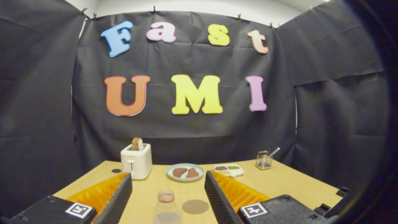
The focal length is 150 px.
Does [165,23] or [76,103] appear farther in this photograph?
[165,23]

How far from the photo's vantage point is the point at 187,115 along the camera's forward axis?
97.4cm

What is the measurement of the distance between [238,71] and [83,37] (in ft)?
4.260

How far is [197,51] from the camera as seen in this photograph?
42.06 inches

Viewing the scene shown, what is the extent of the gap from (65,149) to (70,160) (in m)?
0.096

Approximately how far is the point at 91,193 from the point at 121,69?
3.457 feet

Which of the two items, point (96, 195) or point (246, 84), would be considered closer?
point (96, 195)

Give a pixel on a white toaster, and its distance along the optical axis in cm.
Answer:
[137,160], 60.8 cm

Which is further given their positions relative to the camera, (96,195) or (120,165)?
(120,165)

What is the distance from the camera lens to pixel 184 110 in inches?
38.37

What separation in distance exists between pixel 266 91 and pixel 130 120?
1.052 m

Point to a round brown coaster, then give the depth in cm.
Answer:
[195, 206], 41.9 cm

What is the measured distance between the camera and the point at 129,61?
0.948 meters

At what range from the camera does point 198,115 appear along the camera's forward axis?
990 millimetres

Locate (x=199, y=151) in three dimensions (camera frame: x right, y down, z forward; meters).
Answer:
(0.008, 0.295, 0.959)

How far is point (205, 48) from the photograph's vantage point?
1087 mm

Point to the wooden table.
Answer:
(297, 189)

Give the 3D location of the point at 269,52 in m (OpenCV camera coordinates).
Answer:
(0.688, -0.624, 1.204)

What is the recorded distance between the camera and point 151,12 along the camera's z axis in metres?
1.037

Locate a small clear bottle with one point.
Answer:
[167,218]

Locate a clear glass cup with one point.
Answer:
(263, 159)

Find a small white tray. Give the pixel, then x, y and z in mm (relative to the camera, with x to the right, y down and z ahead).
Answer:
[229,170], at (183, 362, 773)

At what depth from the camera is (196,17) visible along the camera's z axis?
3.644 feet
